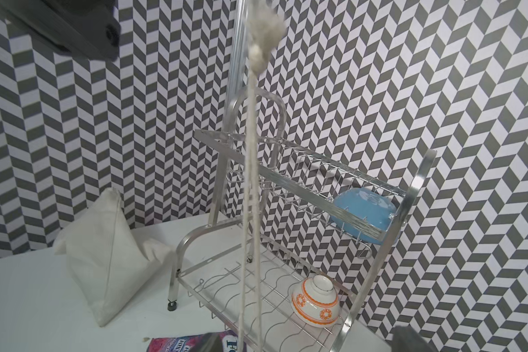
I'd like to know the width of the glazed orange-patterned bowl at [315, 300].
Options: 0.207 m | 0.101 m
0.101 m
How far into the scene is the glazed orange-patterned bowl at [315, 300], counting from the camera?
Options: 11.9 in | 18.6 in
18.6 in
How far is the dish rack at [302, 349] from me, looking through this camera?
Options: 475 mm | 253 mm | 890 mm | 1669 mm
475 mm
